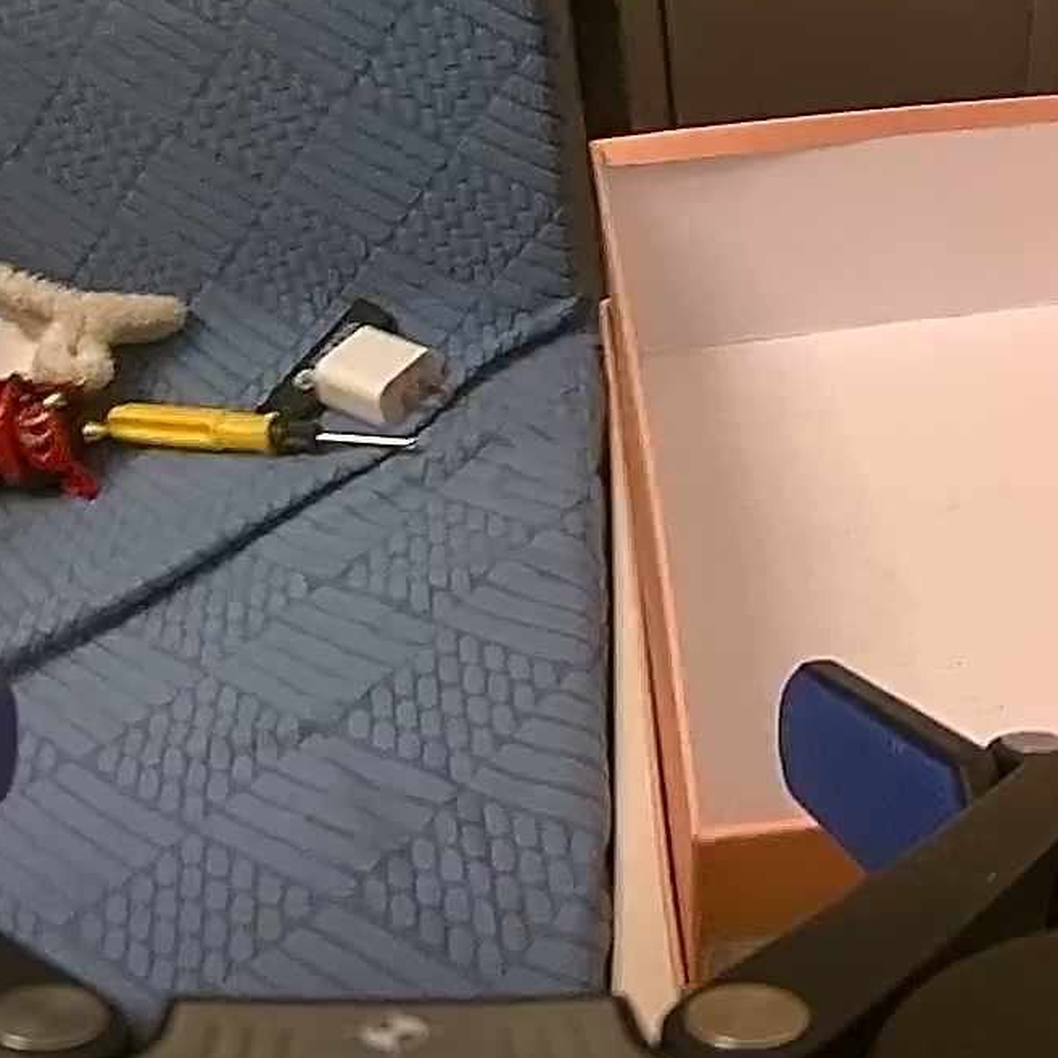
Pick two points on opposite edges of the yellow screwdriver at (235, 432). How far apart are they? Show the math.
Physical span: about 14.9 cm
Edges: (96, 420), (404, 447)
Span in pixels = sqrt((404 - 96)^2 + (447 - 420)^2) = 309 px
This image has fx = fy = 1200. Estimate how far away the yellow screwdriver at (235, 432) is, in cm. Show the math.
Depth = focal length * physical span / span in pixels = 1200 * 14.9 / 309 = 57.9 cm
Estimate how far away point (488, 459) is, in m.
0.52
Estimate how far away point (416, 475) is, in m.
0.52
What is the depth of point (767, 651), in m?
0.41
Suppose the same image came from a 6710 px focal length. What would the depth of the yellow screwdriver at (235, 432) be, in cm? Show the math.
Depth = focal length * physical span / span in pixels = 6710 * 14.9 / 309 = 323.6 cm
